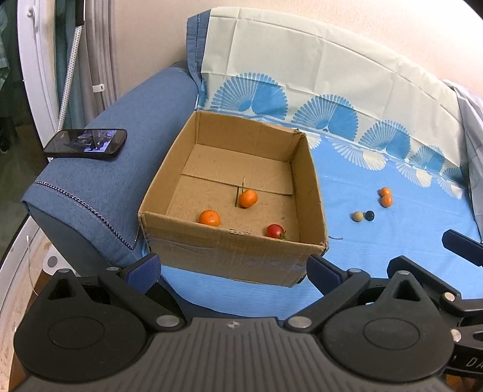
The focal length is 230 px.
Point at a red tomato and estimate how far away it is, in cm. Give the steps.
Location: (274, 230)
Opposite edges: (266, 229), (285, 232)
Size in the image = sqrt((285 - 266)**2 + (232 - 229)**2) = 19 px
Actual size ~ 3.5 cm
Depth = focal length * actual size / size in the image = 230 * 3.5 / 19 = 42.4 cm
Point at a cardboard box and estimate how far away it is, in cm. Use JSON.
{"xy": [219, 151], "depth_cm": 57.3}
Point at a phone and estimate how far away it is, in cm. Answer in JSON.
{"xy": [68, 143], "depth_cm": 30.5}
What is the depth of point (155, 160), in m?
0.420
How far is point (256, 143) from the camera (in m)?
0.563
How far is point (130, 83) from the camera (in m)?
0.901
